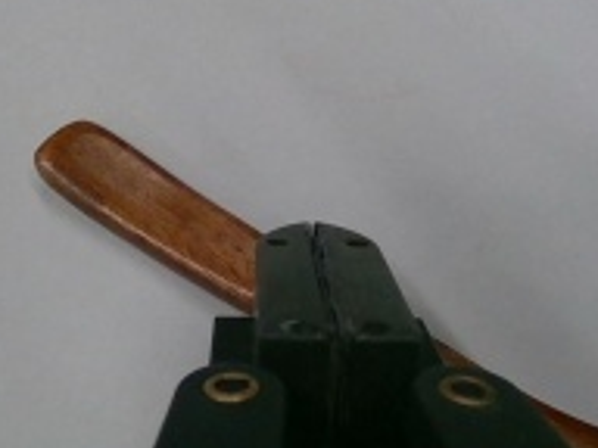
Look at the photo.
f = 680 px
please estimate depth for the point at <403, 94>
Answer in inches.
5.7 inches
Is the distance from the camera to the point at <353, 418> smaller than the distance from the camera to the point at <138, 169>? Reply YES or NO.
YES
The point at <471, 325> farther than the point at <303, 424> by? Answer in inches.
1.8 inches
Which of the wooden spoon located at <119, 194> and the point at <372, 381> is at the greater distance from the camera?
the wooden spoon located at <119, 194>
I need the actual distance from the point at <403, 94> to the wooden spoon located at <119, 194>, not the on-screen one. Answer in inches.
2.5 inches
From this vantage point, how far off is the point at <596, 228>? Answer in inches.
5.1 inches
